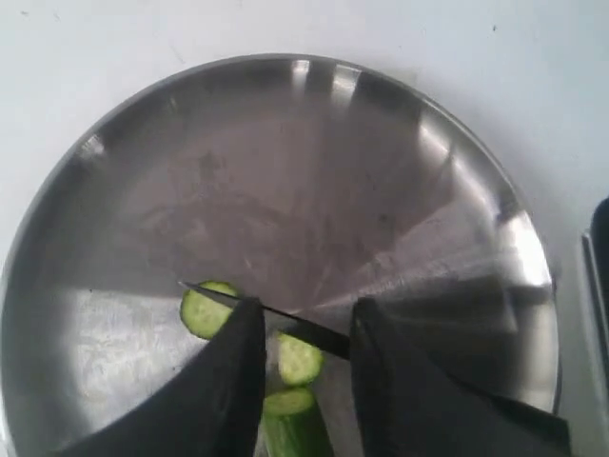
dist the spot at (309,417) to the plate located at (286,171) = 12 centimetres
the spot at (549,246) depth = 26 centimetres
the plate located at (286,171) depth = 25 centimetres
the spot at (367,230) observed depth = 25 centimetres
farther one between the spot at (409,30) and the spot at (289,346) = The spot at (409,30)
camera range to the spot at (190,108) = 24 centimetres
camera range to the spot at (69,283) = 21 centimetres
